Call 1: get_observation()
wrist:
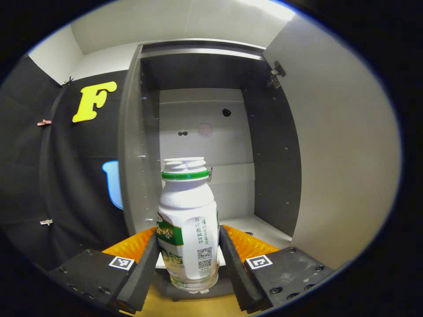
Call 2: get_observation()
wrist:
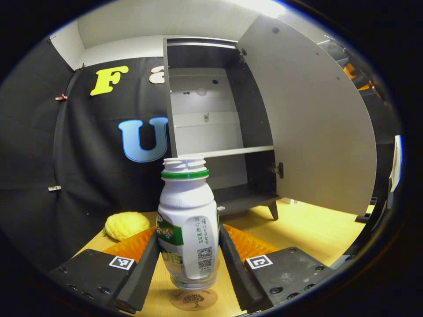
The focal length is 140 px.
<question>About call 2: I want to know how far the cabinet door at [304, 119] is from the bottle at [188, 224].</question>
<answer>41.4 centimetres.</answer>
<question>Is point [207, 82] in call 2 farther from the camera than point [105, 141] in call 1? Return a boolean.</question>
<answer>True</answer>
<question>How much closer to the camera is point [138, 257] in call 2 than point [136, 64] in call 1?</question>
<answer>14.7 centimetres.</answer>
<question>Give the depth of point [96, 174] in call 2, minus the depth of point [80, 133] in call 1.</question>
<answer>12.5 centimetres.</answer>
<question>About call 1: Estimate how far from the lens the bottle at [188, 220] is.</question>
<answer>9.4 centimetres.</answer>
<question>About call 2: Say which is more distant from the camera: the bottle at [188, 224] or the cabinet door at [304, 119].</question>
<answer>The cabinet door.</answer>
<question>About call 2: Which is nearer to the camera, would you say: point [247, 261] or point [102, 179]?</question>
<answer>Point [247, 261].</answer>
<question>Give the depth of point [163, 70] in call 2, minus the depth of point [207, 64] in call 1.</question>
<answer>49.8 centimetres.</answer>
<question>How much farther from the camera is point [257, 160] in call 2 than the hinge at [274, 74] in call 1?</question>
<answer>32.9 centimetres.</answer>
